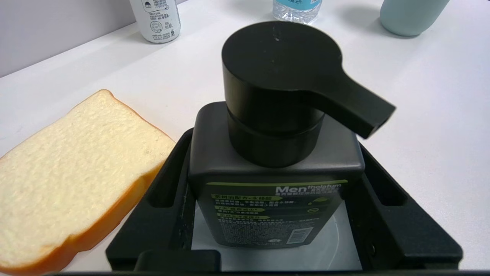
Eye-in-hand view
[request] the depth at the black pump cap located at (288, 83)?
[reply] About 6.3 centimeters
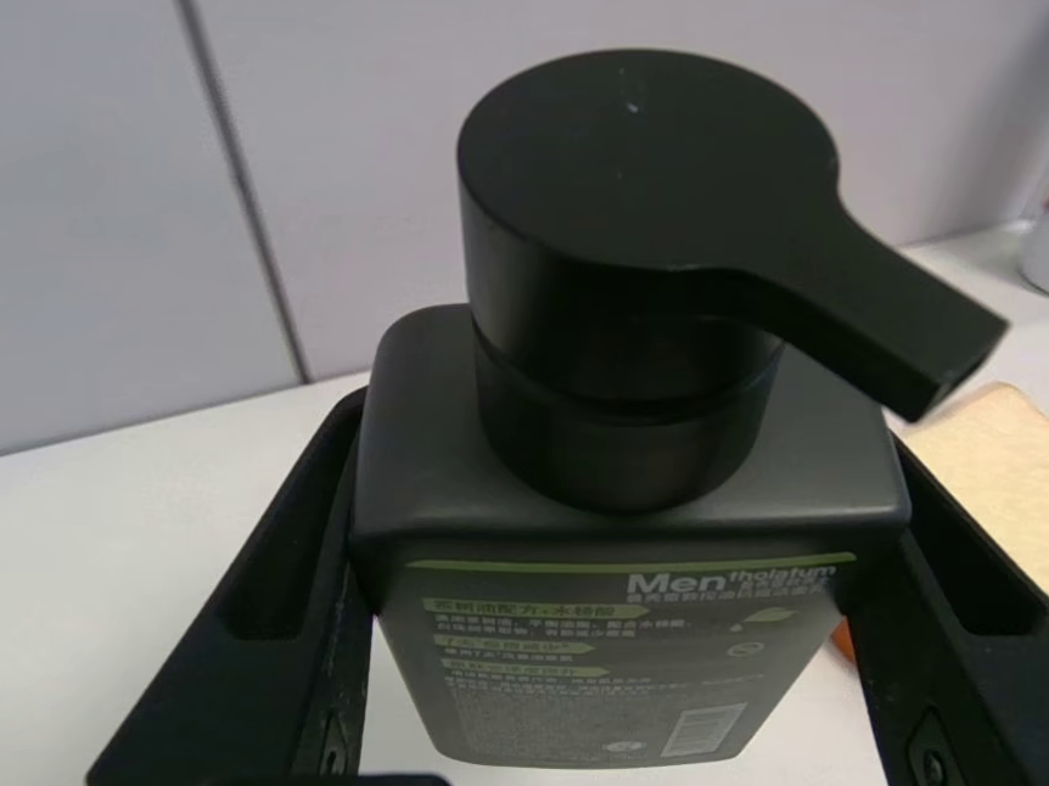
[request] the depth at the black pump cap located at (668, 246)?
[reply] About 6.2 centimeters
